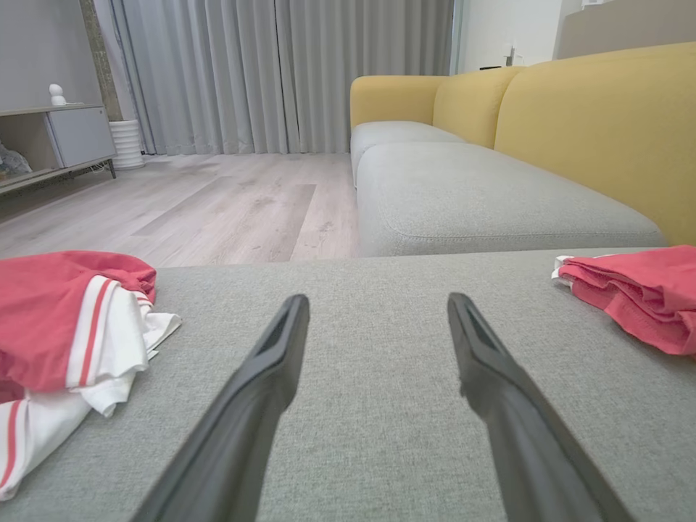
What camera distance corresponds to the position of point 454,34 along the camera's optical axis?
3.188m

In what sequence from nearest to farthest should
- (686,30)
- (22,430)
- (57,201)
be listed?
(22,430) → (686,30) → (57,201)

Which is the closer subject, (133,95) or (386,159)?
(386,159)

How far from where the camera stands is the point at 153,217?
183.5 centimetres

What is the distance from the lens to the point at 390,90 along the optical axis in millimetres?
2663

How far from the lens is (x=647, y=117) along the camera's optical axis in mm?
725

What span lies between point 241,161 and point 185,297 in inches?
122.20

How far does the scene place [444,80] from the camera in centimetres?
257.7

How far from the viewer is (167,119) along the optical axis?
3.532 m

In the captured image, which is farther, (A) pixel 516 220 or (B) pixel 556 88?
(B) pixel 556 88

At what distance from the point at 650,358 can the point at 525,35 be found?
2.252 metres

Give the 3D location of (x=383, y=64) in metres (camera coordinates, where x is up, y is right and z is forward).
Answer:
(1.841, 0.334, 3.363)

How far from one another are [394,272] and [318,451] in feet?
0.738

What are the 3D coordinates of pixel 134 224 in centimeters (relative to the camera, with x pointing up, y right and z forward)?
(17.3, -101.3, 175.8)

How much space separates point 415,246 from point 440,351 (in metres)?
0.374

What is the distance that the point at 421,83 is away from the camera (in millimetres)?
2631

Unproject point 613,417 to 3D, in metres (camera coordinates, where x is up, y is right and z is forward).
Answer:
(-0.093, 0.157, 0.191)

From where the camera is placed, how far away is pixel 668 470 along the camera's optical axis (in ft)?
0.527

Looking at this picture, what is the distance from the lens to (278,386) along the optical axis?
0.076 meters

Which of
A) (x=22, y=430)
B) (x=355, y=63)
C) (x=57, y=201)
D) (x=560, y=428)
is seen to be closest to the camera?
(x=560, y=428)

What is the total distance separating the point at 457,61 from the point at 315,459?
3.601 metres

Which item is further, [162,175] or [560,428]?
[162,175]

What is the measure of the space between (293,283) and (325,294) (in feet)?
0.153
